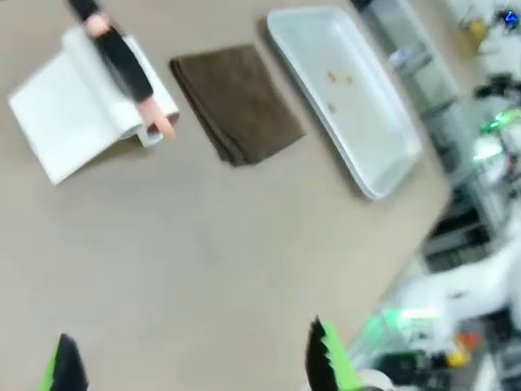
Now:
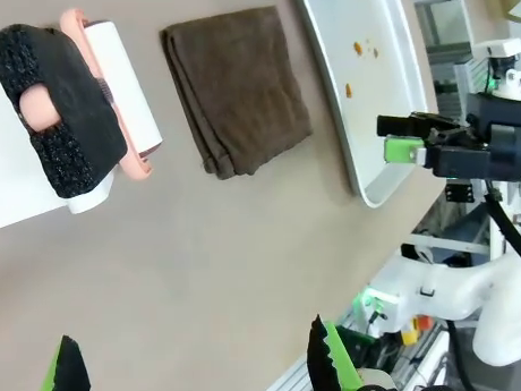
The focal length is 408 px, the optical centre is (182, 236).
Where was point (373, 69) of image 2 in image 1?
[349, 92]
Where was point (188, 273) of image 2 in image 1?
[219, 241]
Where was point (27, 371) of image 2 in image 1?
[79, 314]
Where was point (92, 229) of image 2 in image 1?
[132, 194]
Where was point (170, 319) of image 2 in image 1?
[209, 280]
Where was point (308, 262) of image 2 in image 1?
[329, 246]
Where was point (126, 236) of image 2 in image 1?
[161, 202]
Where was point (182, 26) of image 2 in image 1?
[184, 56]
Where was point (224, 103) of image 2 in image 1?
[226, 109]
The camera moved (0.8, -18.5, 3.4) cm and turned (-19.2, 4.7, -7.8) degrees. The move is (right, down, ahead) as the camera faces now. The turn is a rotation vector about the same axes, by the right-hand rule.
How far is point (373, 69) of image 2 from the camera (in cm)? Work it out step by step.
Same point in image 1: (349, 92)
Lens distortion: too large to triangulate
Depth ~ 58.3 cm
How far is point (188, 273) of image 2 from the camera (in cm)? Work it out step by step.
Same point in image 1: (219, 241)
Lens distortion: small
Without the rotation = (219, 241) rotated by (19.2, -4.7, 7.8) degrees = (195, 103)
Disparity in y = 103 - 273 = -170 px
Pixels from centre = 103 - 236 = -133 px
Depth = (focal length * move down - pixels from centre * move ahead) / disparity = (408 * (-18.5) - (-133) * 3.4) / (-170) = (-7548 - (-452.2)) / (-170) = -7095.8 / (-170) = 41.7 cm
